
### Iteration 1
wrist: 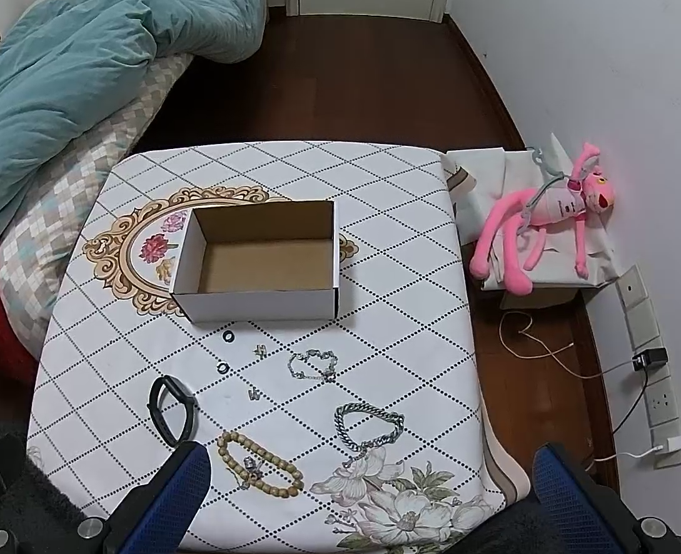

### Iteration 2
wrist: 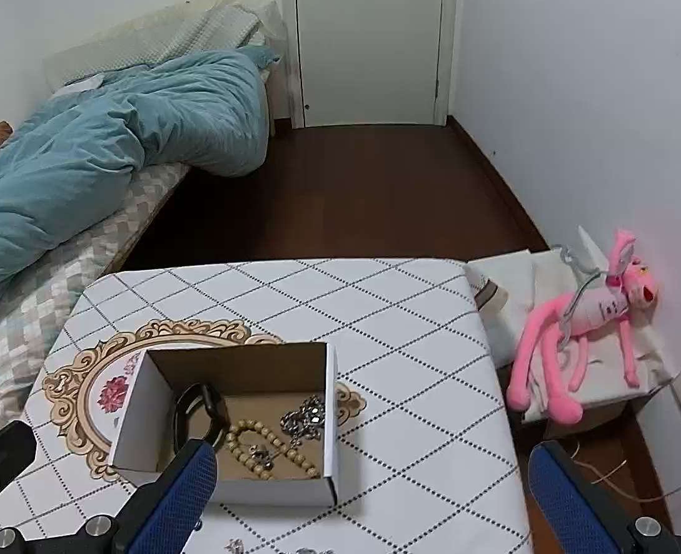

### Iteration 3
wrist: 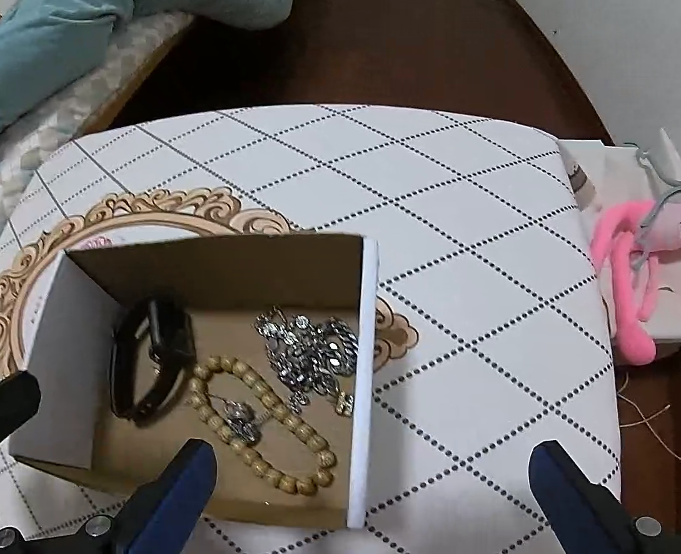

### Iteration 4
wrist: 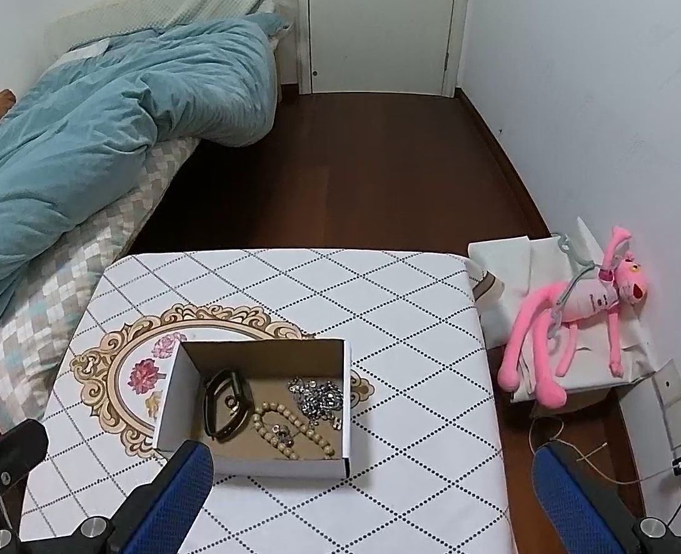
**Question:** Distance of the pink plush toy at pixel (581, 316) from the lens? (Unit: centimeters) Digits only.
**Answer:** 73.7

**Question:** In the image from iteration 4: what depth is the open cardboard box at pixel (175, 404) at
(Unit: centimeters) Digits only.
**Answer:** 34.9

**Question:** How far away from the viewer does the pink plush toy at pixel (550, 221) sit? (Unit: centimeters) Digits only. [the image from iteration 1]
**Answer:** 84.0

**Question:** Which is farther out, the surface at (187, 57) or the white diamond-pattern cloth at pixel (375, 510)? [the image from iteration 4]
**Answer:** surface at (187, 57)

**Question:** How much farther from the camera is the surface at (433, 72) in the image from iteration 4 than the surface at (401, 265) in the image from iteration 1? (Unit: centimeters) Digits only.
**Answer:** 157.9

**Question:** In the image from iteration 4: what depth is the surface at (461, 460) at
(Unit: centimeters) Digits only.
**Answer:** 34.8

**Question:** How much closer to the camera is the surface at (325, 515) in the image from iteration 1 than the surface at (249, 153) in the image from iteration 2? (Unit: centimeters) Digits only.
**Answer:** 96.5

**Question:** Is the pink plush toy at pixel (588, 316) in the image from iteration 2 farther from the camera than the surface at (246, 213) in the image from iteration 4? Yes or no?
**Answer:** No.

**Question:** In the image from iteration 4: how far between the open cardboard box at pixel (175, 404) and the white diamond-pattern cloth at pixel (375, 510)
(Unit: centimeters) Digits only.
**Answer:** 22.5

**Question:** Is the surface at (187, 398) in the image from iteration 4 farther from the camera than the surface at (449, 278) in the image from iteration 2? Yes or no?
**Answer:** No.

